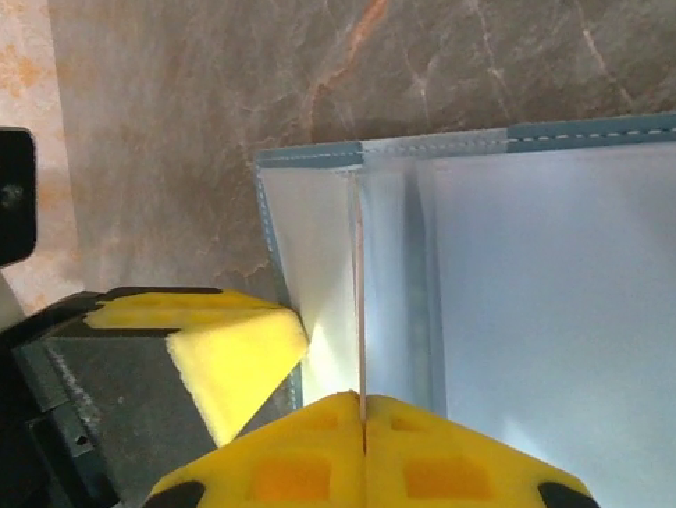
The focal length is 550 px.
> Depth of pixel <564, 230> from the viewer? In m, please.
Measured from the camera, pixel <564, 230> is 0.091 meters away.
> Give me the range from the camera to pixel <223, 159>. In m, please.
Measured from the camera, pixel <223, 159> is 0.219 meters away.
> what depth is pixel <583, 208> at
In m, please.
Measured from the camera, pixel <583, 208> is 0.087 meters away.
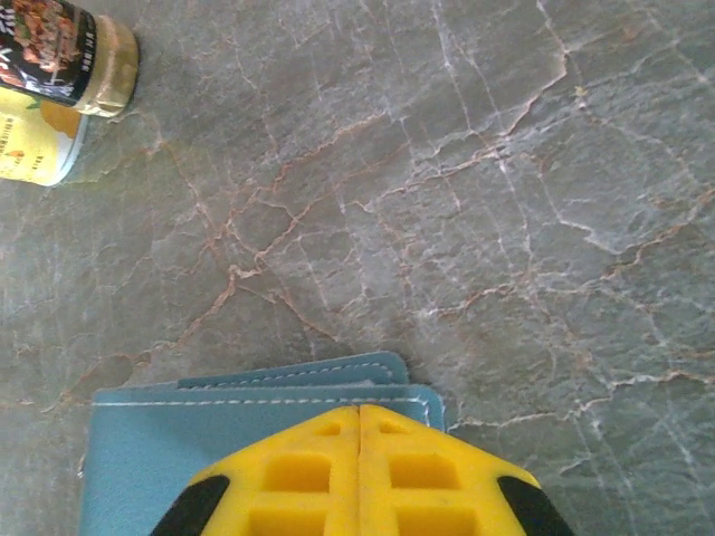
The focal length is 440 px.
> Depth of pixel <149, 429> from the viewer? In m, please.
Measured from the camera, pixel <149, 429> is 0.105 meters away.
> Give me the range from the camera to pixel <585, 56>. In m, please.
Measured from the camera, pixel <585, 56> is 0.085 meters away.
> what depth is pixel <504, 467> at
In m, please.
Measured from the camera, pixel <504, 467> is 0.066 meters away.
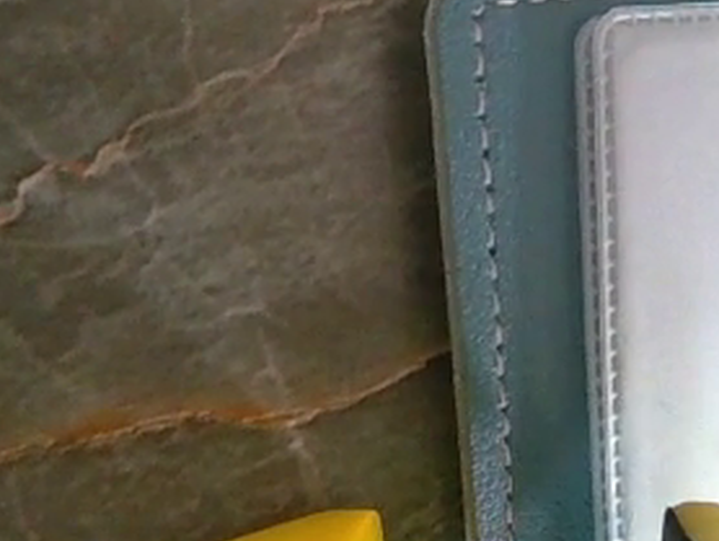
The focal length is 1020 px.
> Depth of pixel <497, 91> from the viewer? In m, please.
Measured from the camera, pixel <497, 91> is 0.085 meters away.
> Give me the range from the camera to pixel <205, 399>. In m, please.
Measured from the camera, pixel <205, 399> is 0.090 meters away.
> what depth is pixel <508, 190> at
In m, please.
Measured from the camera, pixel <508, 190> is 0.087 meters away.
